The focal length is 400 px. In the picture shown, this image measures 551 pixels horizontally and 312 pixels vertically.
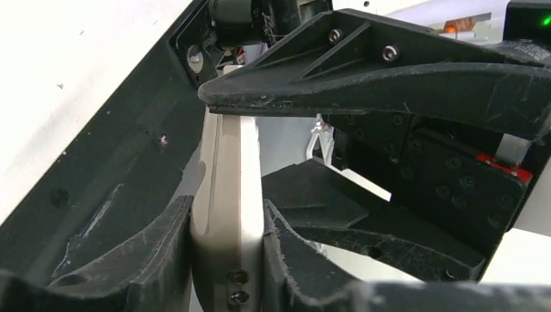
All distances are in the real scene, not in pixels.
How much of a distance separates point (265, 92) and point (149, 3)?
292 millimetres

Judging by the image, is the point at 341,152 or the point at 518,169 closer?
the point at 518,169

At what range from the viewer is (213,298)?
112mm

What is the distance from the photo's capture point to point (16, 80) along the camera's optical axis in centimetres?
25.8

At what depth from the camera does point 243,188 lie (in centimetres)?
11.5

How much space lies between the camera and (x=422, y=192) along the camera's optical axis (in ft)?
0.613

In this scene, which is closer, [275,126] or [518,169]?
[518,169]

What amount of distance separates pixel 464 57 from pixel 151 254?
5.02 inches

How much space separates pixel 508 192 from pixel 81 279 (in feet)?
0.508

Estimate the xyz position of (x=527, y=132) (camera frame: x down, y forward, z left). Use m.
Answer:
(-0.008, 0.136, -0.082)

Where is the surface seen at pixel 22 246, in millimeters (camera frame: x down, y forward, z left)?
(65, 264, 180)

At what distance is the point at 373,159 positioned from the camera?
0.205m

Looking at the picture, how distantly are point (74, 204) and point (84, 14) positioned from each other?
156 millimetres

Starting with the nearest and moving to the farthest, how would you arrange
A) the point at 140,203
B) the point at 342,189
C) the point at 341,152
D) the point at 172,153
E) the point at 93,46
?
the point at 342,189 → the point at 341,152 → the point at 93,46 → the point at 140,203 → the point at 172,153

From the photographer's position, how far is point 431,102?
0.475 ft

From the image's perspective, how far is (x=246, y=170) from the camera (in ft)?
0.402

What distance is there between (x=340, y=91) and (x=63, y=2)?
0.833ft

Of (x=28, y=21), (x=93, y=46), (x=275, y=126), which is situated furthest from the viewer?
(x=275, y=126)

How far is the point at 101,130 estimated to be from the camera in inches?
13.02

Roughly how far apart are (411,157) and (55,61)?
0.854ft

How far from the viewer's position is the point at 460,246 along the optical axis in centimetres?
17.8

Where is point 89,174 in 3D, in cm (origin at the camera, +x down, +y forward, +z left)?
(1.6, 31.9, 15.6)

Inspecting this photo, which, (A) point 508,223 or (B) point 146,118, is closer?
(A) point 508,223
